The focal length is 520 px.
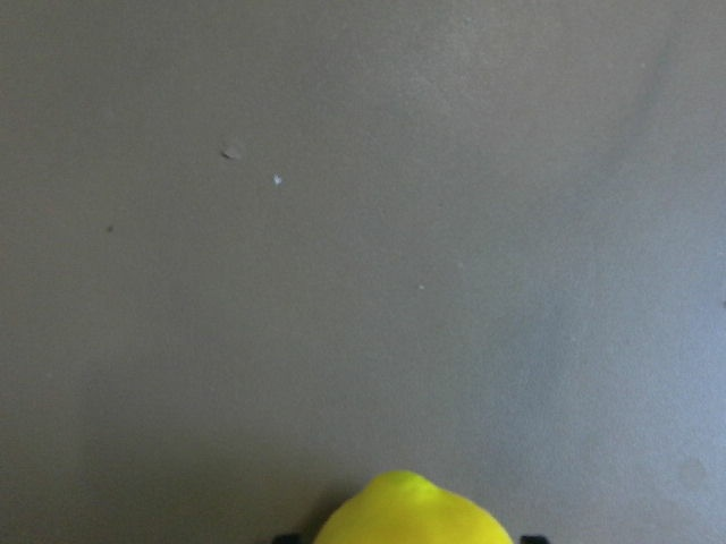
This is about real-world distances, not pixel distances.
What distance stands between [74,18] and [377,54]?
8.7 cm

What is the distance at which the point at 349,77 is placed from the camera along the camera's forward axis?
161 millimetres

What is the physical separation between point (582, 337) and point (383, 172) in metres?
0.086

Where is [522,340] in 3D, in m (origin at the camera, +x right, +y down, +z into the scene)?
(0.051, 0.023, 0.171)

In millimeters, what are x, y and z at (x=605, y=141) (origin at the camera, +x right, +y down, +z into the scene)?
(82, -44, 178)

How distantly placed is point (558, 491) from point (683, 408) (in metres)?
0.054

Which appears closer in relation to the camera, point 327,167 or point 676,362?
point 327,167

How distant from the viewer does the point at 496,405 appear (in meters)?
0.169

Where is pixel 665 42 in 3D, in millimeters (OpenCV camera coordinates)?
(106, -80, 183)

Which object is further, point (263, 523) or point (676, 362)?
point (676, 362)

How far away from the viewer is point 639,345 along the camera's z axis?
0.179 m

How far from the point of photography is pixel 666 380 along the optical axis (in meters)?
0.181

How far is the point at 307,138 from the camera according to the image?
0.518 ft

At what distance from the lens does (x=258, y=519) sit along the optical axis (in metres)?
0.153

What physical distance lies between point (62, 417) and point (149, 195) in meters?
0.066

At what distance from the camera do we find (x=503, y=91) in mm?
171

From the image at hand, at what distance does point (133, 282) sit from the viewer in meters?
0.148

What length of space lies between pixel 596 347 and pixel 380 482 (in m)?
0.084

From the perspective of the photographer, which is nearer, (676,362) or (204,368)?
(204,368)

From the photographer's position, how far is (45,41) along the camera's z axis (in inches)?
5.67

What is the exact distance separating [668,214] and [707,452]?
0.085 m
